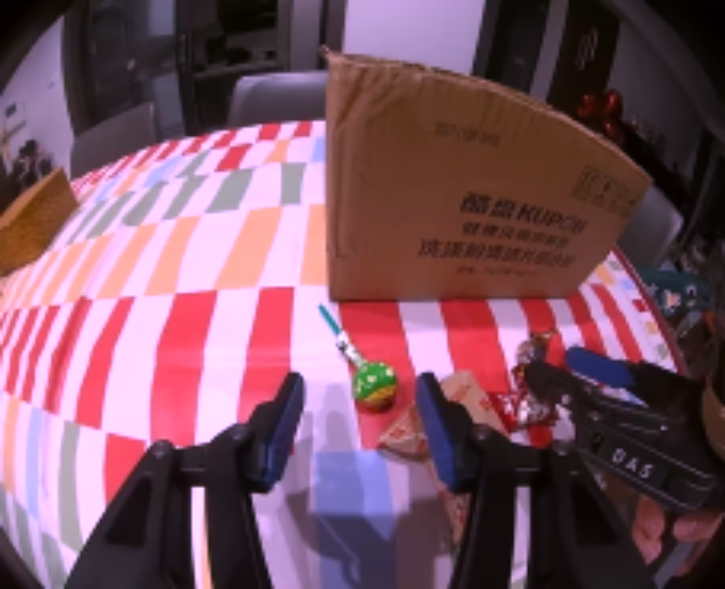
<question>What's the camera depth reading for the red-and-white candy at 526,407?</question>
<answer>0.139 metres</answer>
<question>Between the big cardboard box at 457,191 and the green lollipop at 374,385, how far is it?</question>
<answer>0.108 metres</answer>
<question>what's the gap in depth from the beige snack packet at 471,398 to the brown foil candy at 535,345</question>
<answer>0.036 metres</answer>
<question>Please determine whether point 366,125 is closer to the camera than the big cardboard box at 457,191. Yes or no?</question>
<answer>Yes</answer>
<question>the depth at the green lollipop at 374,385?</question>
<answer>0.140 metres</answer>
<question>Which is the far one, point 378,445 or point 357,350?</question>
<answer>Point 357,350</answer>
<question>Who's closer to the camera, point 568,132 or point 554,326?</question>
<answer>Point 568,132</answer>
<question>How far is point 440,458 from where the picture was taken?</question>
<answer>0.077 metres</answer>
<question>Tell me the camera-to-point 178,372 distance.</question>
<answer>0.153 metres</answer>
